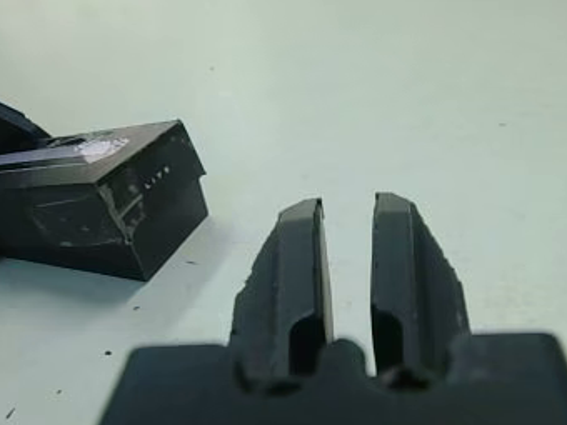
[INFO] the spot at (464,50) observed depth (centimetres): 38.0
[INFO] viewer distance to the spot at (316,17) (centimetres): 50.2
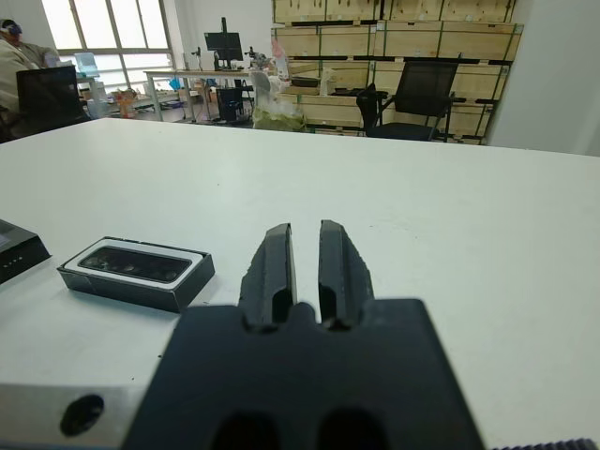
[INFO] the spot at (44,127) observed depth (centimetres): 172.2
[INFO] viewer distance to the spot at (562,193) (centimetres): 38.8
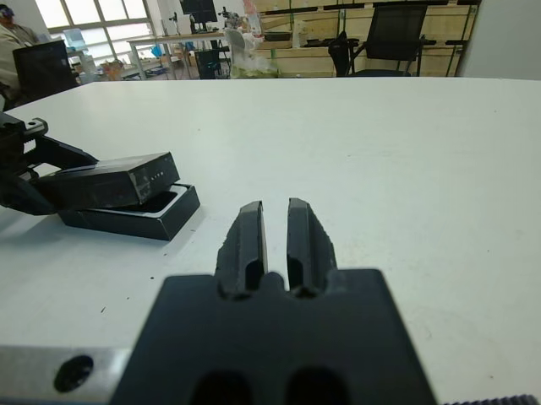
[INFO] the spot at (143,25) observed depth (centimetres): 402.9
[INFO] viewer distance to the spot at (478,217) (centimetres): 19.1
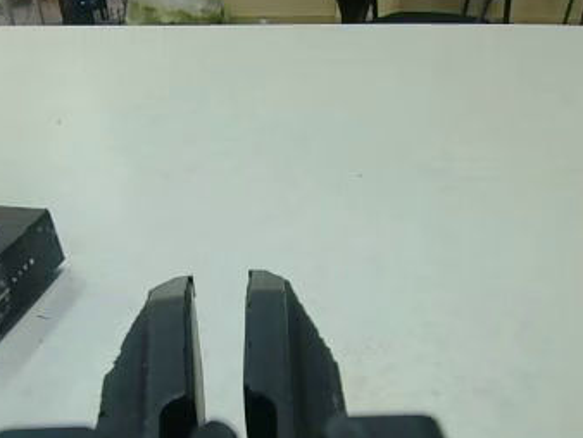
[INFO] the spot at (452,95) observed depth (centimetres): 42.5
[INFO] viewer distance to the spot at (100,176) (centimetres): 30.6
